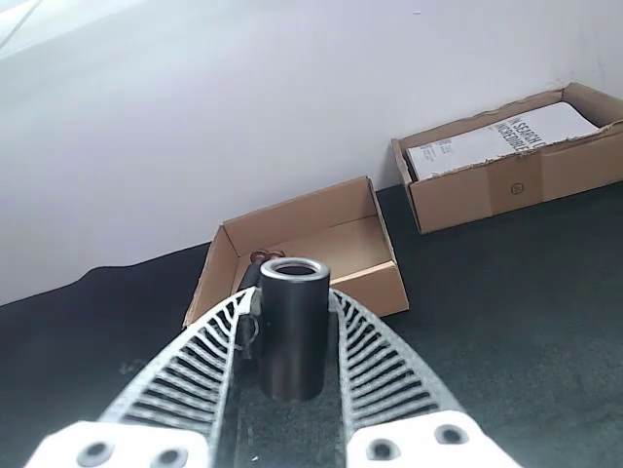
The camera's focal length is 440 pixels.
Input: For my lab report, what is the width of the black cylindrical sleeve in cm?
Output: Roughly 1.9 cm.
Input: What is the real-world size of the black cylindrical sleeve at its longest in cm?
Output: Roughly 4.0 cm.
